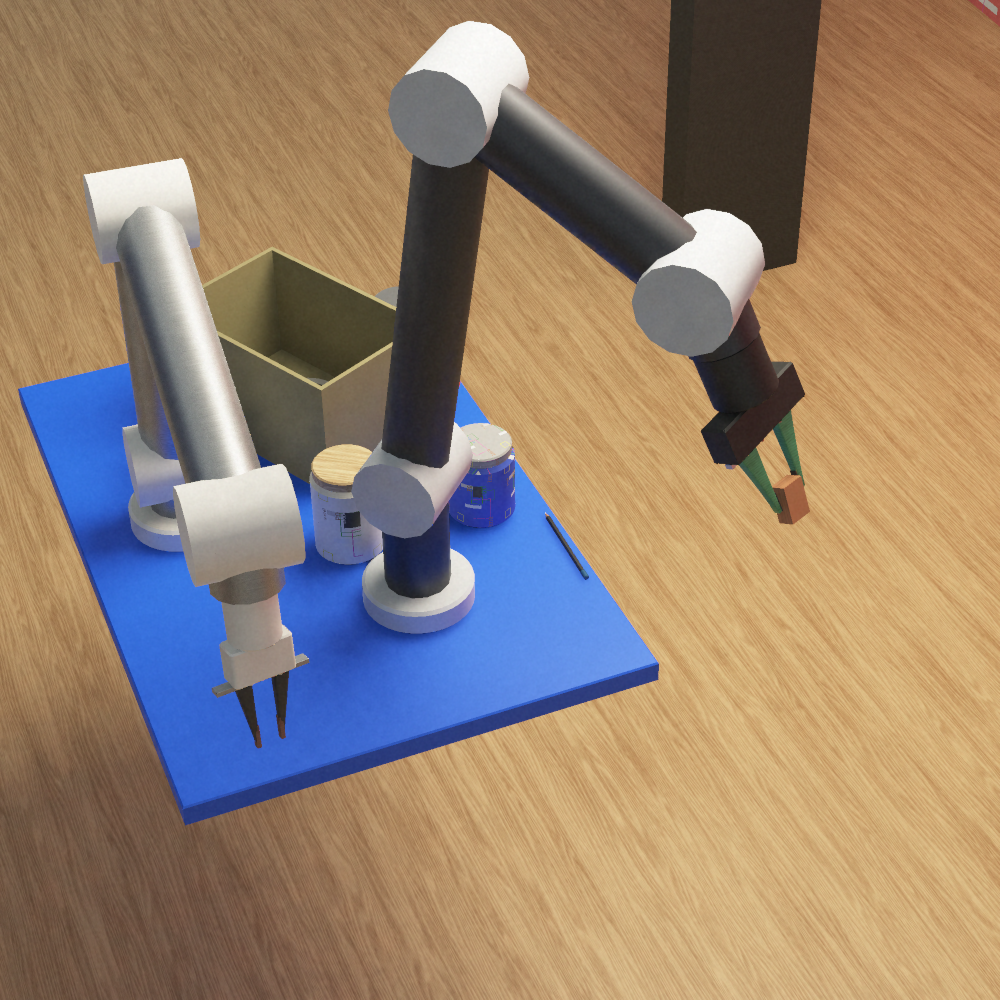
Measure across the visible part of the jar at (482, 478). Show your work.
Physical size ≈ 13.3 cm
Endpoints: (482, 423), (482, 527)
Size in pixels = 527 − 423 = 104 px
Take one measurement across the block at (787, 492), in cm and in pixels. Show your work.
Physical size ≈ 4.9 cm
Endpoints: (784, 477), (795, 521)
Size in pixels = √((795 − 784)² + (521 − 477)²) = 45 px
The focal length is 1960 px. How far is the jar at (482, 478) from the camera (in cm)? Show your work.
Depth = focal length × physical size ÷ size in pixels = 1960 × 13.3 ÷ 104 = 250.7 cm
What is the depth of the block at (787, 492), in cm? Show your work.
Depth = focal length × physical size ÷ size in pixels = 1960 × 4.9 ÷ 45 = 213.4 cm
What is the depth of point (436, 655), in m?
2.338
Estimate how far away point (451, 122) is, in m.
1.918
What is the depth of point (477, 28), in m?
1.962
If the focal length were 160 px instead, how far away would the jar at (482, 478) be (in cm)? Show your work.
Depth = focal length × physical size ÷ size in pixels = 160 × 13.3 ÷ 104 = 20.5 cm
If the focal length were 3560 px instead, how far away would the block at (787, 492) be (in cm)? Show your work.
Depth = focal length × physical size ÷ size in pixels = 3560 × 4.9 ÷ 45 = 387.6 cm
